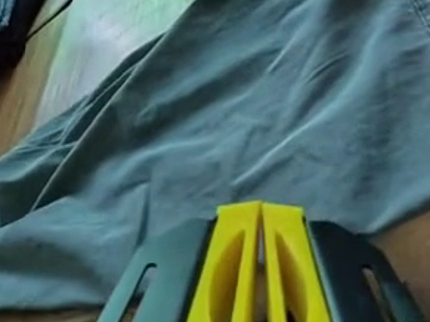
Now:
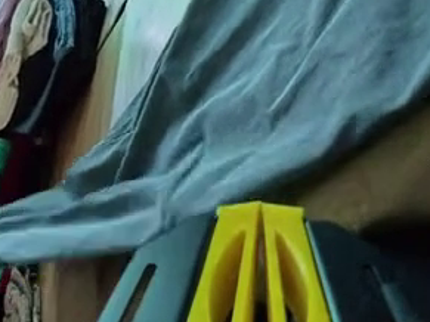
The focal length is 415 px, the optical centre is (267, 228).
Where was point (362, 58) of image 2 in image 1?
[341, 172]
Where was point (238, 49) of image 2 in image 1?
[202, 105]
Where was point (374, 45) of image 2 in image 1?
[354, 164]
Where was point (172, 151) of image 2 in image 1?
[112, 184]
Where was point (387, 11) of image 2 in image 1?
[369, 135]
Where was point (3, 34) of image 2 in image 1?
out of view
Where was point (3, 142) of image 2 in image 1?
out of view
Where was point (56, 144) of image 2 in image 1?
out of view
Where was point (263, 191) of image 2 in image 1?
hidden
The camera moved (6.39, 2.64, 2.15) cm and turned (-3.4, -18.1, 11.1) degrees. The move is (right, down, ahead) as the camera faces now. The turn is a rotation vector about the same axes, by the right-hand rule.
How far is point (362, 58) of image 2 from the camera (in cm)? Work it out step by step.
In image 1: (341, 172)
Lens distortion: too large to triangulate
Estimated depth ≈ 21.6 cm
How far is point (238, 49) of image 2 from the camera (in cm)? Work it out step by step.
In image 1: (202, 105)
Lens distortion: too large to triangulate
Estimated depth ≈ 37.1 cm
